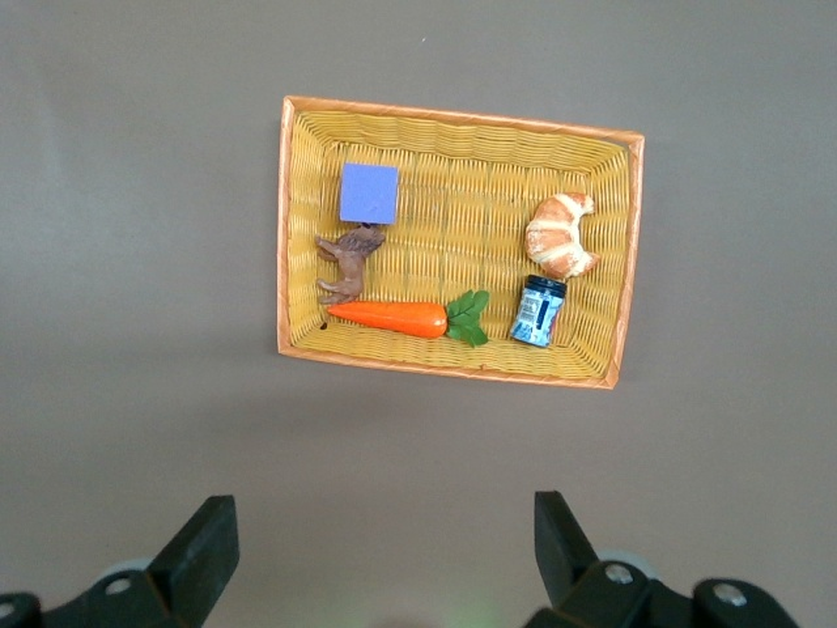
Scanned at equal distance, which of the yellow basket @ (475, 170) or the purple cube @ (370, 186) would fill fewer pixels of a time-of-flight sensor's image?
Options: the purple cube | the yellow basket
the purple cube
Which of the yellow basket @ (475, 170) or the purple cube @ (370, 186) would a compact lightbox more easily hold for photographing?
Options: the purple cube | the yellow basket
the purple cube
